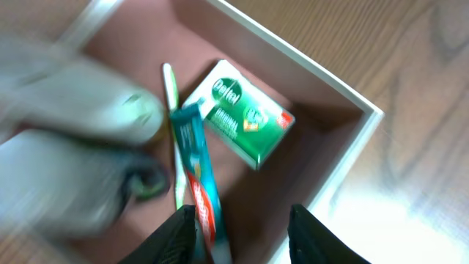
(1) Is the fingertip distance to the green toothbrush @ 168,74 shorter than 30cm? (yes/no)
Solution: Yes.
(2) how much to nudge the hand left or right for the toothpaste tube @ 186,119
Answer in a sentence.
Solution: The sideways correction needed to align the end effector with the toothpaste tube @ 186,119 is 4.2cm to the left.
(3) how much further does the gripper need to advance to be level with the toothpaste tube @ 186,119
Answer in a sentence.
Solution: The approach depth from the fingertips to the toothpaste tube @ 186,119 is about 11.8cm.
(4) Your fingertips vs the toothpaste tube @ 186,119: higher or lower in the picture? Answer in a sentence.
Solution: In the picture, the fingertips appear lower than the toothpaste tube @ 186,119.
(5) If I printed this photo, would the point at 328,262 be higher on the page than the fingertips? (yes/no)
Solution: No.
